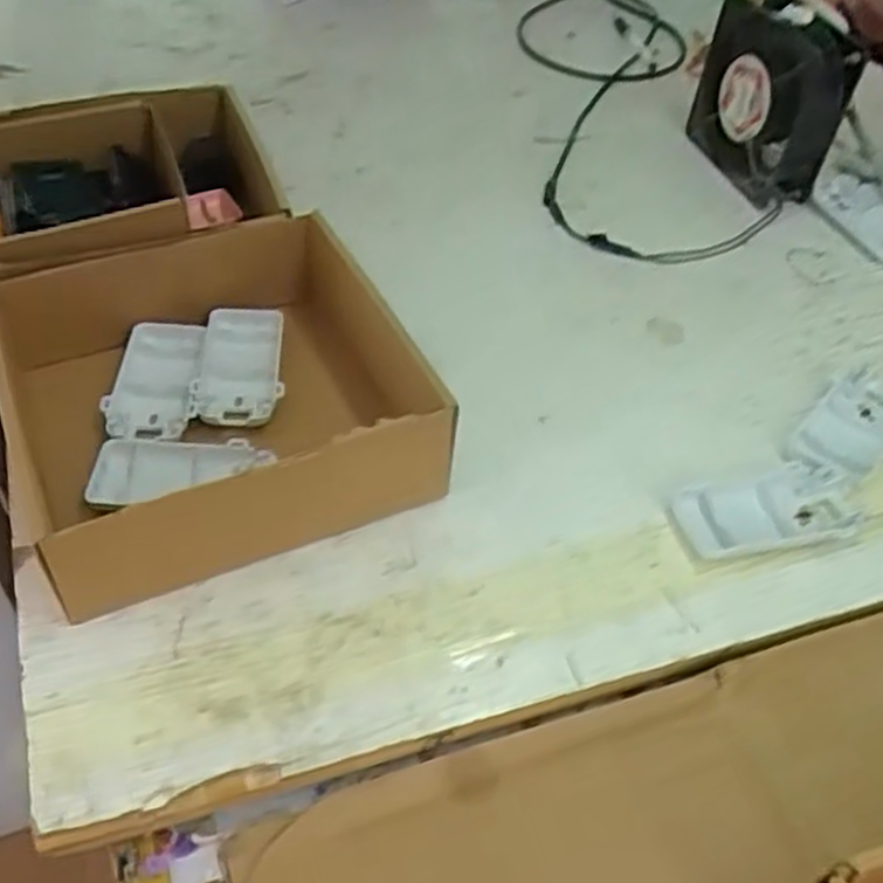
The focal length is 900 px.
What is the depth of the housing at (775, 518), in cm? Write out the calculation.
Endpoints: (672, 526), (852, 491)
Physical span ≈ 9.8 cm
Apparent span = √((852 − 672)² + (526 − 491)²) = 183 px
Distance = focal length × physical span / apparent span = 900 × 9.8 / 183 = 48.2 cm
